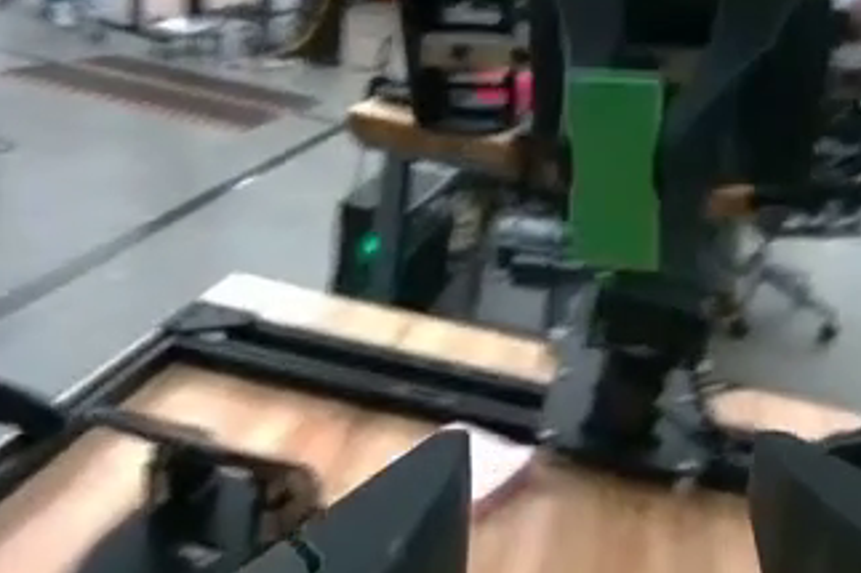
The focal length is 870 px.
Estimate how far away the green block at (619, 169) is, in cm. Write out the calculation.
True size: about 1.9 cm
Endpoints: (571, 169), (654, 169)
Size in the image = 654 - 571 = 83 px
Distance from the camera = focal length * true size / size in the image = 870 * 1.9 / 83 = 19.9 cm
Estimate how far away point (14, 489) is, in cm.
52.5
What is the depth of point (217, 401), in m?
0.66
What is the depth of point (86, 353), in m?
2.29
